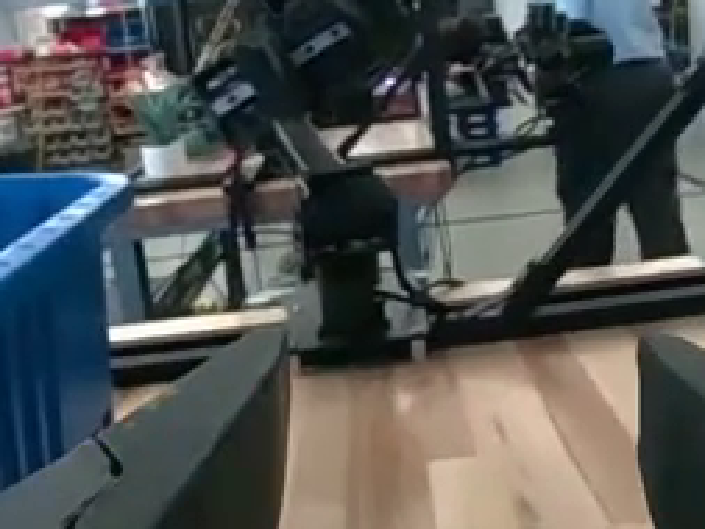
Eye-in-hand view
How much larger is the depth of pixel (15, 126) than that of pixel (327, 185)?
464.0 centimeters more distance.

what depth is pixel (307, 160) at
Looks like 72.9 centimeters.

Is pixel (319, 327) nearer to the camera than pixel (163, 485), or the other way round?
The nearer one is pixel (163, 485).

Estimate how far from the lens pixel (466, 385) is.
That's 69.6 centimeters.

